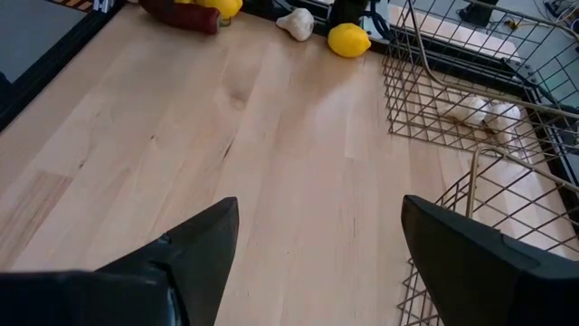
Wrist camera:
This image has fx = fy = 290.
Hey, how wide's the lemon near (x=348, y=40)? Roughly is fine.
about 6 centimeters
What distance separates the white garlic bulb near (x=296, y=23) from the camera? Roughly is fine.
about 48 centimeters
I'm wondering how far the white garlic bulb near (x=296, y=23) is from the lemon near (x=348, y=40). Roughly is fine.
about 9 centimeters
